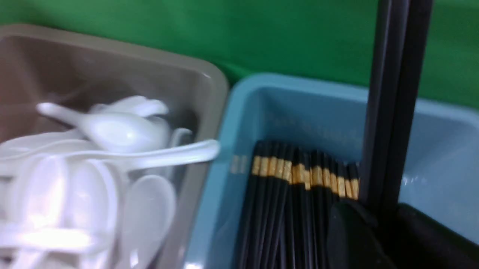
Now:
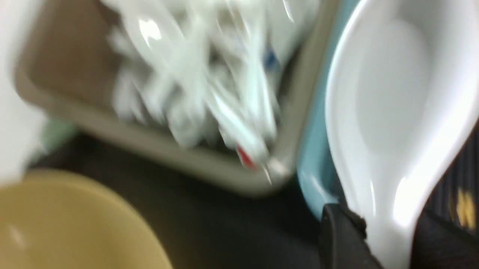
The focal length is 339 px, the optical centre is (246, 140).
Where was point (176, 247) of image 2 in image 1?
out of view
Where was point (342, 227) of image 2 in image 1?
on the gripper
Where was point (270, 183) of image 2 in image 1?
out of view
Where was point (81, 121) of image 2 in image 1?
out of view
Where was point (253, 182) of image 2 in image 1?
out of view
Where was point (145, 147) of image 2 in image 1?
out of view
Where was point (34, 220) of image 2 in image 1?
out of view
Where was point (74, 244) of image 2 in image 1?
out of view
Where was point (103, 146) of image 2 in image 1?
out of view
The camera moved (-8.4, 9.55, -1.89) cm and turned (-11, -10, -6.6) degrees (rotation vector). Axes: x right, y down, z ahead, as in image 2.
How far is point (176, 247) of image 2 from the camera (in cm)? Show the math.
Match in image 1: out of view, so can't triangulate
Estimated depth ≈ 31.7 cm
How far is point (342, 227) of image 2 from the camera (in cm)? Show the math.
Match in image 1: it moves with the camera, so can't triangulate
Estimated depth ≈ 9.3 cm
